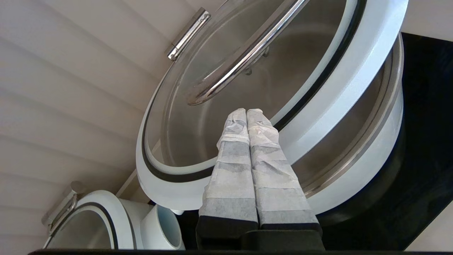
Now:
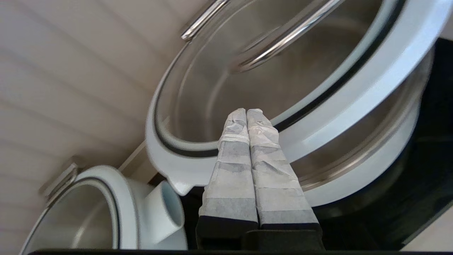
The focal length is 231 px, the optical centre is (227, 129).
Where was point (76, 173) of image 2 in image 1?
[76, 199]
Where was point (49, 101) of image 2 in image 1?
[44, 131]
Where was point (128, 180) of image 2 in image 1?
[127, 203]
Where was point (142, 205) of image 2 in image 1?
[140, 227]
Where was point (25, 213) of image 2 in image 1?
[30, 242]
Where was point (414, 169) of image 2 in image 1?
[406, 171]
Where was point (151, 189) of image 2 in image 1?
[148, 210]
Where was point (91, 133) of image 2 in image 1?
[88, 158]
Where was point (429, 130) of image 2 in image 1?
[416, 129]
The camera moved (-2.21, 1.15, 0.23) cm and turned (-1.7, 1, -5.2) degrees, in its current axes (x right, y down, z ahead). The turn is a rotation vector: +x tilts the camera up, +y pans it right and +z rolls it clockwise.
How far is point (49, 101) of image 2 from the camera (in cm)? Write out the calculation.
In image 1: (44, 131)
Lens distortion: small
With the camera's turn undone = (44, 131) rotated by (1.7, -1, 5.2) degrees = (38, 107)
Parallax in x = 38 - 49 = -11 px
Pixels from centre = 38 - 227 = -189 px
Depth = (focal length · move right - pixels from centre · move ahead) / parallax = (231 · (-2.21) - (-189) · 0.23) / (-11) = (-510.51 - (-43.47)) / (-11) = -467.04 / (-11) = 42.5 cm
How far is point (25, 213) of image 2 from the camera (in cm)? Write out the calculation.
In image 1: (30, 242)
Lens distortion: small
With the camera's turn undone = (30, 242) rotated by (1.7, -1, 5.2) degrees = (16, 217)
Parallax in x = 16 - 25 = -9 px, too small to triangulate
Depth by eye ≈ 52.3 cm
